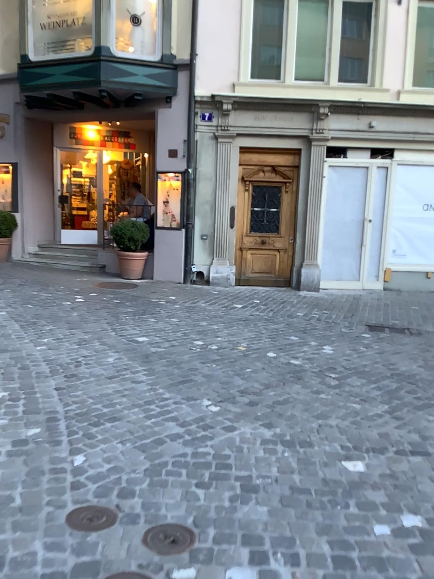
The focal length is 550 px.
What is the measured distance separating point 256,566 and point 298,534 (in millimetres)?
271

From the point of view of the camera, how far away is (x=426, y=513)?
7.68 feet

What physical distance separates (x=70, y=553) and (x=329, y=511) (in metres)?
1.06

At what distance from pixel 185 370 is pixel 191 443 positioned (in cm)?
142

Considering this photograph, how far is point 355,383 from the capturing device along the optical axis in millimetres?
4192

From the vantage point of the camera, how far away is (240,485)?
2.52 meters

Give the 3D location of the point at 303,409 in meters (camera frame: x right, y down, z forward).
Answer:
(0.56, 0.77, 3.58)

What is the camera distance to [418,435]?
10.5 feet

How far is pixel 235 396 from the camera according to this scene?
377 centimetres

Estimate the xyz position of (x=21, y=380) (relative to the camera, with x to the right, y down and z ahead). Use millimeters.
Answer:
(-1373, 641, 3858)

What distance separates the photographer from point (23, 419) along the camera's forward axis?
10.4 ft

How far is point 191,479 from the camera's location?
2541 mm

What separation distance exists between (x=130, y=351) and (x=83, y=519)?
268 cm

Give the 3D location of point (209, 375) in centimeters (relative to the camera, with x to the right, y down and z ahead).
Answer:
(-6, 66, 424)

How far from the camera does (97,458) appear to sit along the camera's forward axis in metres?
2.71

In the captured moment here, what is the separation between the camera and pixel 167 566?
192 centimetres
